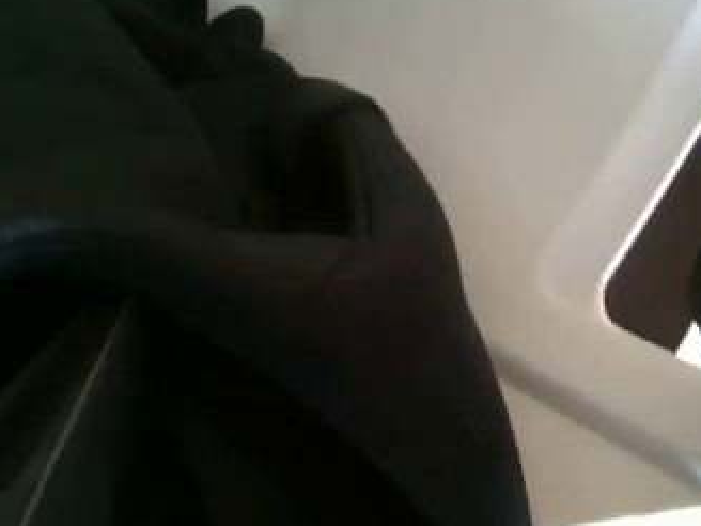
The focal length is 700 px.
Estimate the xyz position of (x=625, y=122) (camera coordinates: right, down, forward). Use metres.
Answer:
(0.076, -0.038, 0.189)

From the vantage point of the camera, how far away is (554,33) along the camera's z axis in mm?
221

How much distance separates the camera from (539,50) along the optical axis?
0.22m

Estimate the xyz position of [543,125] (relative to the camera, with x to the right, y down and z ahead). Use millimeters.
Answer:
(58, -41, 206)

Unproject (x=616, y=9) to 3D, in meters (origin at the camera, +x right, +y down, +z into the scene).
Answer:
(0.081, -0.077, 0.211)

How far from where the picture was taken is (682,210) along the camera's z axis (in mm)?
560

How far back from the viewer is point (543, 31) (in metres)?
0.23

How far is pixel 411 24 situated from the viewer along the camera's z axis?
0.902 feet

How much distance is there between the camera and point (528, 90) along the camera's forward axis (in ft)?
0.71

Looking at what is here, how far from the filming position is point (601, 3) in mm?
216

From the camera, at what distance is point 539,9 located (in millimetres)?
231

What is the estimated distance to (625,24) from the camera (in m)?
0.21
